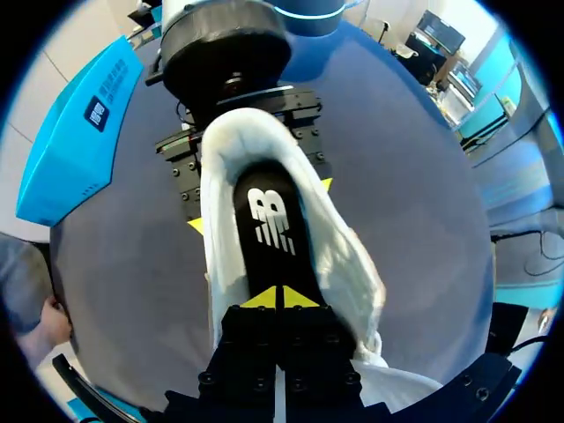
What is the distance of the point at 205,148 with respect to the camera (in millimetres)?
89

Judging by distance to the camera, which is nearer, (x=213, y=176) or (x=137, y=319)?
(x=213, y=176)

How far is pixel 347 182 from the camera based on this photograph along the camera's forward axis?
0.201 meters

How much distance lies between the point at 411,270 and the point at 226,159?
22.9 cm

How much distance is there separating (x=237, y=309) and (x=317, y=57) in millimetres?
399

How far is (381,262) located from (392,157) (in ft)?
0.457

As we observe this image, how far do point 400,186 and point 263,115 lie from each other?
20.0 cm

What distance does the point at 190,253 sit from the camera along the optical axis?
0.182 meters

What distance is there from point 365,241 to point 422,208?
0.343 ft

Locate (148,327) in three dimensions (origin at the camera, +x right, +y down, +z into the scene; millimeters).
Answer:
(-167, 141, 159)

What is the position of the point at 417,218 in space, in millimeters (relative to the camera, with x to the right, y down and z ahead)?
(176, 4, 194)

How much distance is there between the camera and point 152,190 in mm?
196

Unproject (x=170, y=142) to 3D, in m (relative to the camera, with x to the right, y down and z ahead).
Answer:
(-0.085, -0.057, 0.118)

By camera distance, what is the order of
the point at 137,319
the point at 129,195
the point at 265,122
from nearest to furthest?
the point at 265,122 < the point at 137,319 < the point at 129,195

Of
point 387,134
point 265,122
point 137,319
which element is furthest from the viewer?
point 387,134

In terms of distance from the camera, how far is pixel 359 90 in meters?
0.236

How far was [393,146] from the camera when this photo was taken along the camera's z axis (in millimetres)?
214

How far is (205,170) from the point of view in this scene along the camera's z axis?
99mm

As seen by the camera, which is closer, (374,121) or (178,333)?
(178,333)

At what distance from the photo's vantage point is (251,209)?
0.150m

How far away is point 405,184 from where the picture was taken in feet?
0.665

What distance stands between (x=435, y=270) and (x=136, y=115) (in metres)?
0.541
